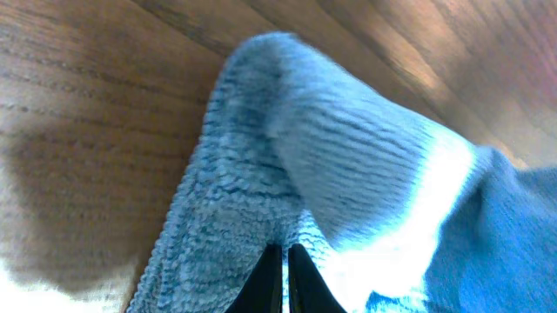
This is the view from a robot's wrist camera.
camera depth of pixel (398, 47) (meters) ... 0.107
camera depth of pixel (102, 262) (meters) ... 0.076
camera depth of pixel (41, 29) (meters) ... 0.055
